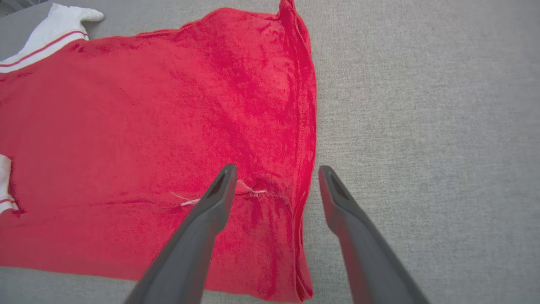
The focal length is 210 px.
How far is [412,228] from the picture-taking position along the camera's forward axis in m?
0.137

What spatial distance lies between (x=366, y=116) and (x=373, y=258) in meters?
0.123

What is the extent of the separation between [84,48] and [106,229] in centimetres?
19.9

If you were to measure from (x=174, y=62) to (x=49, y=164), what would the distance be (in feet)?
0.518

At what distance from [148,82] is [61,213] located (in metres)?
0.142

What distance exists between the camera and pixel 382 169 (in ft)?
0.487

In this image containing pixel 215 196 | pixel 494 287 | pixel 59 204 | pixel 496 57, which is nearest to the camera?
pixel 215 196

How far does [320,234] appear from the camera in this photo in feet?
0.477

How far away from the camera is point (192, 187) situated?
16.6 cm

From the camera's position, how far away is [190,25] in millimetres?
196

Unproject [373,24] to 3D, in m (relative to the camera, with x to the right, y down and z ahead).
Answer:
(0.095, -0.115, 0.183)

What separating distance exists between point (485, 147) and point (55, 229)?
13.96 inches

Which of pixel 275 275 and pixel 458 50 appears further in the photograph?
pixel 458 50

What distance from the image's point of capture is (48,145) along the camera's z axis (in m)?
0.201

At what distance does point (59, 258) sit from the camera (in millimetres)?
171

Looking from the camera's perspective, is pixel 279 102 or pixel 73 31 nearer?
pixel 279 102

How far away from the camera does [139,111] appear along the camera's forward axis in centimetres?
18.8

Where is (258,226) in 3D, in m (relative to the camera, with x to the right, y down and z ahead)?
(-0.007, 0.054, 0.151)

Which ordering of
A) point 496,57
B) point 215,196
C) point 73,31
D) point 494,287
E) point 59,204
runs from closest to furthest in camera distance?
point 215,196 < point 494,287 < point 496,57 < point 59,204 < point 73,31

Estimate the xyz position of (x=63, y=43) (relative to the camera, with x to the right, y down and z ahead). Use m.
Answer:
(-0.236, -0.126, 0.227)

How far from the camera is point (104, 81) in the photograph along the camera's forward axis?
206 mm

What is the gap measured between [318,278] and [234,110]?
13.9cm
